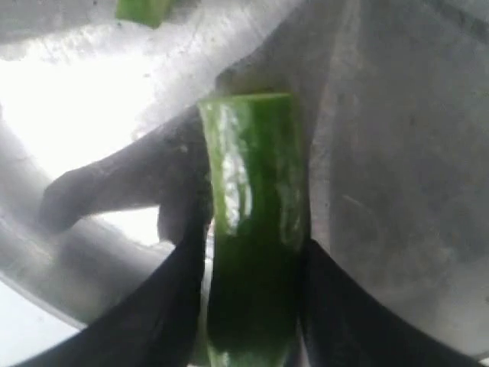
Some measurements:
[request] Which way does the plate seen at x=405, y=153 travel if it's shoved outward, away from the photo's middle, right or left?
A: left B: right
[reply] B
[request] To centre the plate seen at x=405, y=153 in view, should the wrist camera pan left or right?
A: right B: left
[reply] A
